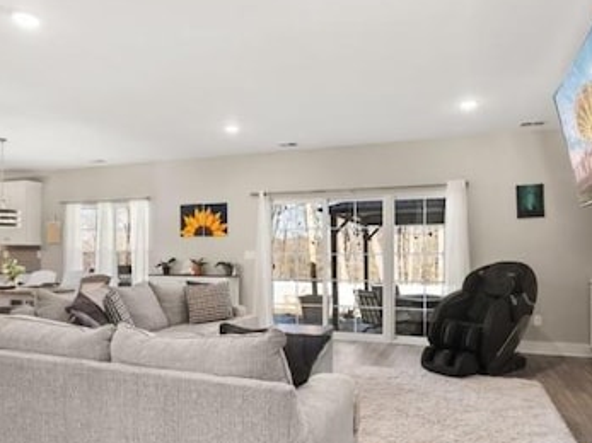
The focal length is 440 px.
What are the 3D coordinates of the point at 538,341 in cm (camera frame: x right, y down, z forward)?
(280, 141, 500)

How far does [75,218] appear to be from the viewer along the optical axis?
292 inches

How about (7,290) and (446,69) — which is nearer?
(446,69)

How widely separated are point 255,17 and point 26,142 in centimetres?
433

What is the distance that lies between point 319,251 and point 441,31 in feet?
11.8

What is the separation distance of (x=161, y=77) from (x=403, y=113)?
236 cm

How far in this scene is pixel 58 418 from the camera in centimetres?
164

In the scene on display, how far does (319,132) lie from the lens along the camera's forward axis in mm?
5306

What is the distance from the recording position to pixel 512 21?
2.84m

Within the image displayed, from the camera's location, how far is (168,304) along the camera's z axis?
15.0 feet

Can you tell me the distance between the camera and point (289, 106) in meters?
4.39

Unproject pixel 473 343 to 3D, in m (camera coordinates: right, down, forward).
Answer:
(1.65, 1.15, 4.02)

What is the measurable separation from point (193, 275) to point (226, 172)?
1.57 meters

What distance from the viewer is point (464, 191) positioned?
5320 millimetres

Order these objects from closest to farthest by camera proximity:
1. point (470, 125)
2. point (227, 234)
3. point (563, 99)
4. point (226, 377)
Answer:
point (226, 377)
point (563, 99)
point (470, 125)
point (227, 234)

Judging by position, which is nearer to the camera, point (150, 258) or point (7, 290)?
point (7, 290)

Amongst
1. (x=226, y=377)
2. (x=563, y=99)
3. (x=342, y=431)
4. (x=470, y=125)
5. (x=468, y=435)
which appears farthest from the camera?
(x=470, y=125)

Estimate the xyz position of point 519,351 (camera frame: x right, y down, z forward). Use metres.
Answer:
(2.60, 1.54, 5.04)

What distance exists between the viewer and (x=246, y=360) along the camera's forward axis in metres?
1.48

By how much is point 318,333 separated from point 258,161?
3.32m

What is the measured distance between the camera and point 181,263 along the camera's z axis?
6.67m

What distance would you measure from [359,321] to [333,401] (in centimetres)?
412

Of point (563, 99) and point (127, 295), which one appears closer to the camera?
point (563, 99)
